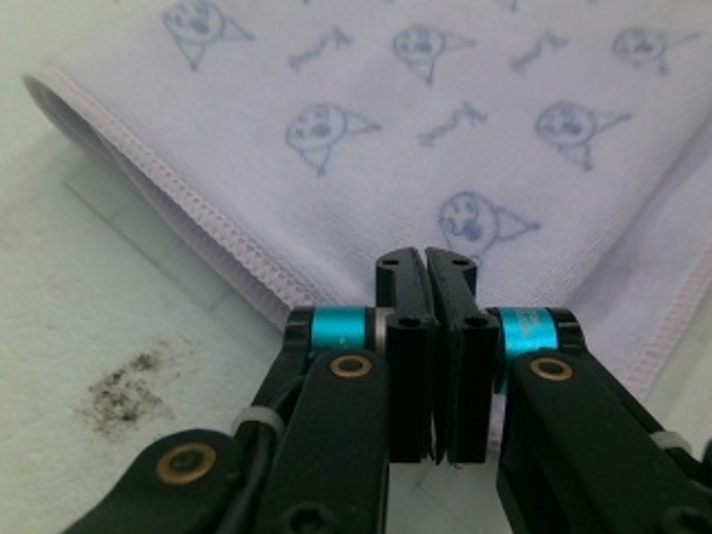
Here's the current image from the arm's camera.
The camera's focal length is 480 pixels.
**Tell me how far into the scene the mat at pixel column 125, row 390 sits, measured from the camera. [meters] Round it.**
0.12 meters.

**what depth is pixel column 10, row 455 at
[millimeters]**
116 millimeters.

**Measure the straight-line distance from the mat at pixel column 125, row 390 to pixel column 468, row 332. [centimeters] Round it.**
9 centimeters.

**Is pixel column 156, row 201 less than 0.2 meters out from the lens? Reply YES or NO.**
YES.

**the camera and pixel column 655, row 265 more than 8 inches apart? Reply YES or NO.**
NO.

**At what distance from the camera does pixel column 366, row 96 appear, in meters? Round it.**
0.17 meters.

